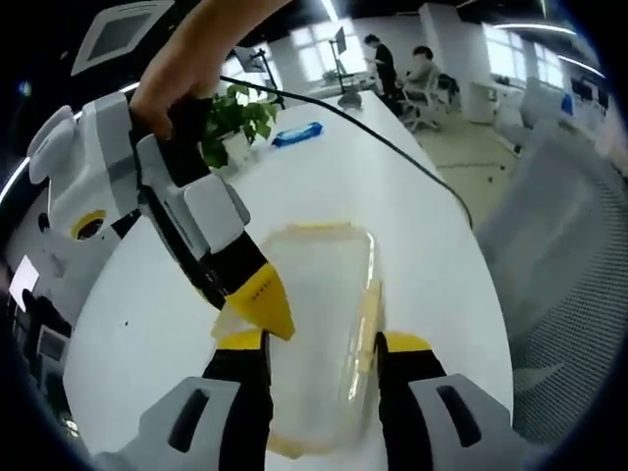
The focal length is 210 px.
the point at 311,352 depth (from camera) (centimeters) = 17
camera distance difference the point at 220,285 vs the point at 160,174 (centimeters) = 2
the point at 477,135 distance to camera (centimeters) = 217
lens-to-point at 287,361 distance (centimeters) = 17
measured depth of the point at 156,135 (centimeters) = 7
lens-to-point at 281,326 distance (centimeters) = 11
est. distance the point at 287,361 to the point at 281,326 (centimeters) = 9
